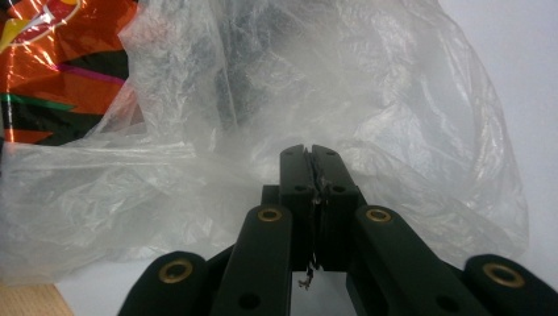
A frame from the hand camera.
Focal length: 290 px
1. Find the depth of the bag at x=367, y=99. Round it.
6 in.
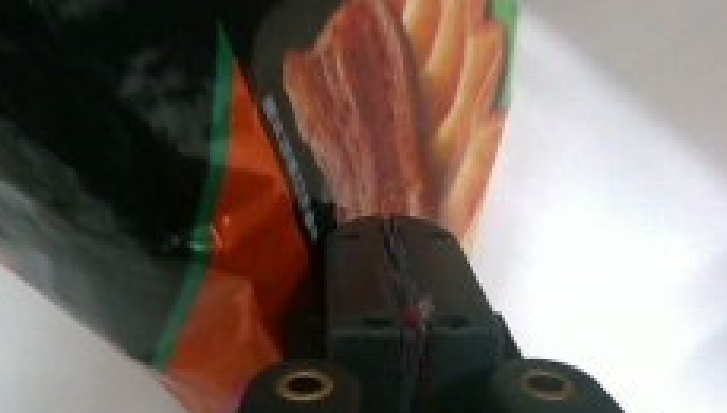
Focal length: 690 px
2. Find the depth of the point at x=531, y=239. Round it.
7 in.
